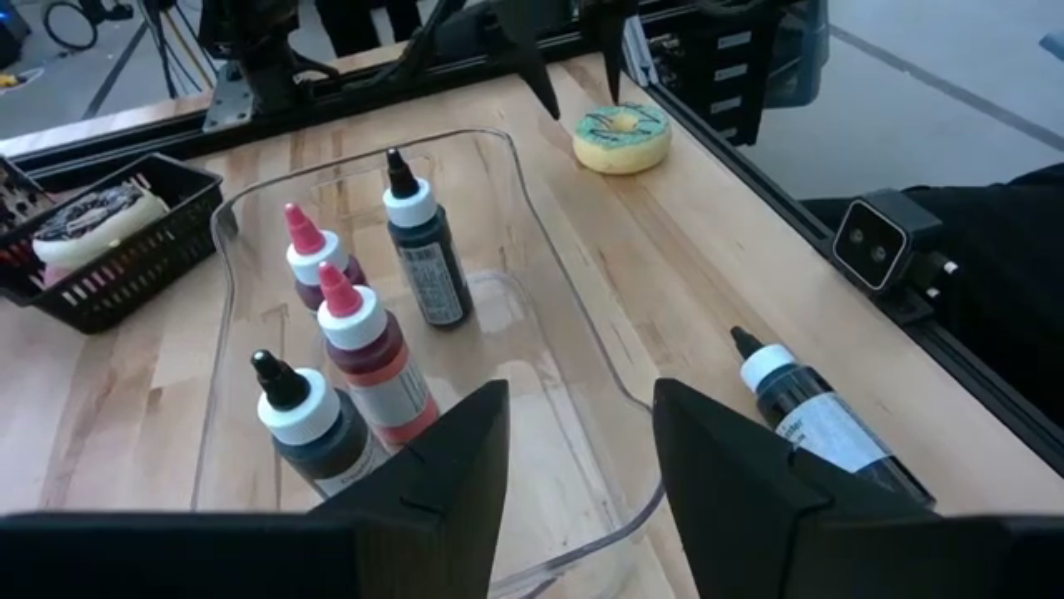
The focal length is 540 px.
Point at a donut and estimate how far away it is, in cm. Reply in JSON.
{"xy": [622, 138], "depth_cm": 43.8}
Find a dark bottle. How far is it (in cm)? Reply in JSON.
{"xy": [326, 443], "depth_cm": 21.4}
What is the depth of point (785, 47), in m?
1.209
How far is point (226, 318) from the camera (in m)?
0.390
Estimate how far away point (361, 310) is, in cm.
23.7
